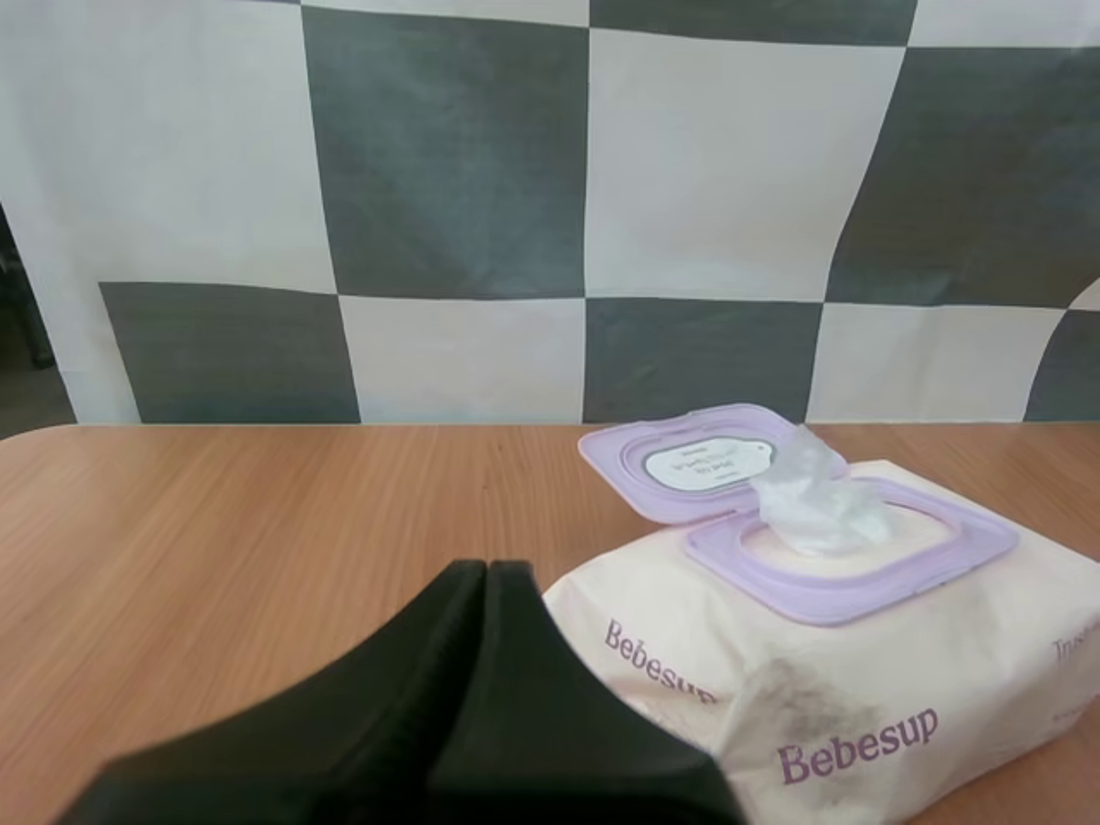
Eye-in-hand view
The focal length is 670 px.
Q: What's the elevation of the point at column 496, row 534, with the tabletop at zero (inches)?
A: Measured up from the tabletop, the point at column 496, row 534 is at 0.0 in.
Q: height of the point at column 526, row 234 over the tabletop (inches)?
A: Measured up from the tabletop, the point at column 526, row 234 is at 5.0 in.
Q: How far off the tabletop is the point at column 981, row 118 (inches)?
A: Relative to the tabletop, the height of the point at column 981, row 118 is 7.7 in.
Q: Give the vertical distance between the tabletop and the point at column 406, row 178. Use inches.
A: Relative to the tabletop, the height of the point at column 406, row 178 is 6.3 in.
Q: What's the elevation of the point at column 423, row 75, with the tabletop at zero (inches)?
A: Measured up from the tabletop, the point at column 423, row 75 is at 8.4 in.
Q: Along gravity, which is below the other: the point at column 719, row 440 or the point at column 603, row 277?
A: Of the point at column 719, row 440 and the point at column 603, row 277, the point at column 719, row 440 is lower.
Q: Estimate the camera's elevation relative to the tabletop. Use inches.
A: The lens's height over the tabletop is 9.0 in.
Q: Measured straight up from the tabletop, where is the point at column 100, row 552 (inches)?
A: Measured up from the tabletop, the point at column 100, row 552 is at 0.0 in.
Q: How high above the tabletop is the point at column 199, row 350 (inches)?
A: The point at column 199, row 350 is 2.1 in above the tabletop.
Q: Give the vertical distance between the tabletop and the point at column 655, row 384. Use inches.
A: Relative to the tabletop, the height of the point at column 655, row 384 is 1.1 in.
